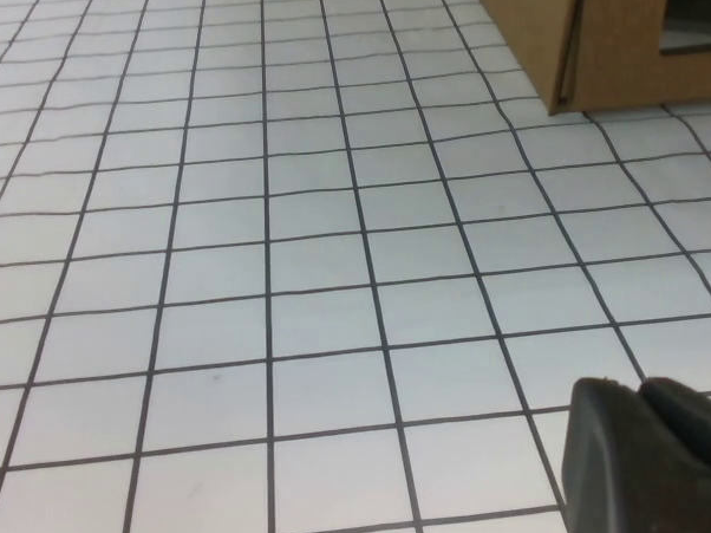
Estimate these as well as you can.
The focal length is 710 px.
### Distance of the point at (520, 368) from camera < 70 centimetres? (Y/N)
Y

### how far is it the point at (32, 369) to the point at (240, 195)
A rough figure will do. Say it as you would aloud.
fourteen centimetres

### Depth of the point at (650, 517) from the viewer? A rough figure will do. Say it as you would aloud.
seven centimetres

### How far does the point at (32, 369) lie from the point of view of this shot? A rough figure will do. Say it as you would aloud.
twenty-nine centimetres

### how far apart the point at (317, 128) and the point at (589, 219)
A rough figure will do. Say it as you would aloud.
seventeen centimetres

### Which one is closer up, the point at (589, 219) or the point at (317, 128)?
the point at (589, 219)

